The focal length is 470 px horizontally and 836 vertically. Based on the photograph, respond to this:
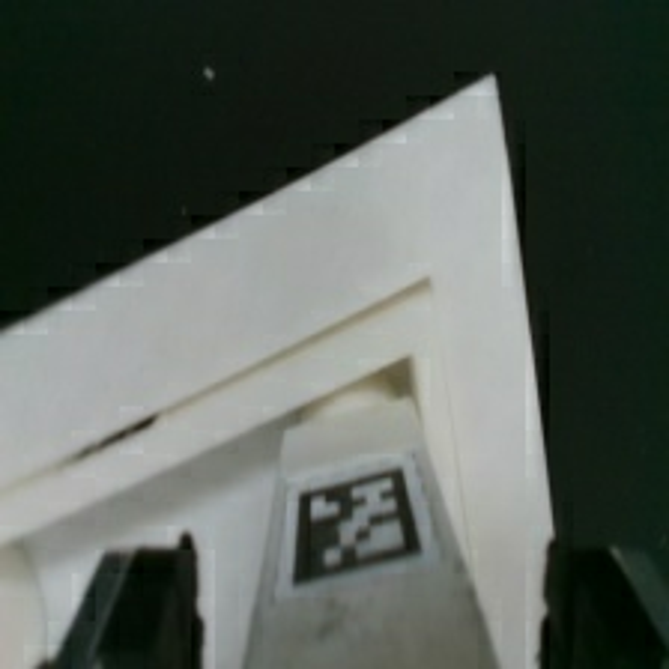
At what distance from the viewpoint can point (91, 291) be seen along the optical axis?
0.353 ft

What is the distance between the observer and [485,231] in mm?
107

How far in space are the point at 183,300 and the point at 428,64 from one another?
7.5 centimetres

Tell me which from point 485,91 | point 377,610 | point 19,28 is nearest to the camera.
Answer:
point 377,610

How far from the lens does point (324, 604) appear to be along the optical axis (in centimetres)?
6.7

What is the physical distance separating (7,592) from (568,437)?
168mm

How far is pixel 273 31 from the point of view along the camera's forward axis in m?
0.130

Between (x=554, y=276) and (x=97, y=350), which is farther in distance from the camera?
(x=554, y=276)

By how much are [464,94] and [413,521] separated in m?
0.057

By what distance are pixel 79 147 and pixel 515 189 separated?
123 mm

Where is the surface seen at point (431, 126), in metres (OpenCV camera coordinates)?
(0.020, -0.025, 0.105)

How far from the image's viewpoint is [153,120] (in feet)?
0.432

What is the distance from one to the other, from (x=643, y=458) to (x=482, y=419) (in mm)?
68

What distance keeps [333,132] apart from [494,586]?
0.262 ft

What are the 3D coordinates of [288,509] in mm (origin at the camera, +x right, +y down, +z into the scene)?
(-10, 19, 88)

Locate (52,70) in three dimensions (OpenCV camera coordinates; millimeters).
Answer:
(-79, -40, 130)

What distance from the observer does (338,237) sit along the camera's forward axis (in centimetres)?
10.7

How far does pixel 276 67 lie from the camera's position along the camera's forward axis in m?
0.131

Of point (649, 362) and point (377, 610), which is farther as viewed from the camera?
point (649, 362)

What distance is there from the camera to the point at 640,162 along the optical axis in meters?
0.135

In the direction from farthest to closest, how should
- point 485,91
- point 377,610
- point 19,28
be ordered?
point 19,28 → point 485,91 → point 377,610

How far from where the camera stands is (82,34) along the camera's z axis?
0.129 m

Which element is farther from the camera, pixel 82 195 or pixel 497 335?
pixel 82 195
